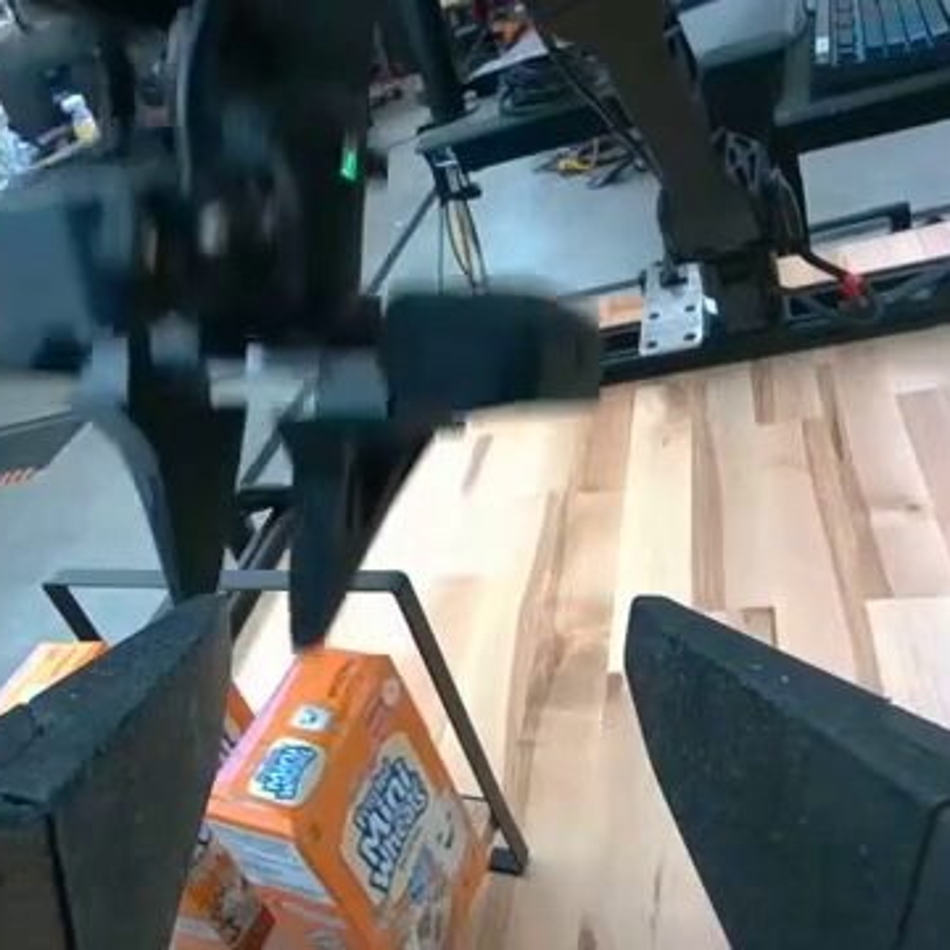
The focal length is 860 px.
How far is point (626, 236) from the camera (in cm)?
328.3
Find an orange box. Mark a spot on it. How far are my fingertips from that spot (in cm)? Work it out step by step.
Where the fingertips would meet: at (432, 632), depth ≈ 11.0 cm
Orange box: at (336, 816), depth ≈ 27.4 cm
Ahead = object depth - fingertip depth = 27.4 - 11.0 = 16.4 cm
Right of the fingertips ≈ -1.5 cm
Down from the fingertips ≈ 8.8 cm
Total distance = sqrt(ahead^2 + right^2 + down^2) = sqrt(16.4^2 + (-1.5)^2 + 8.8^2) = 18.7 cm
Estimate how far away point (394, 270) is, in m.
3.843
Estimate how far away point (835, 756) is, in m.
0.067
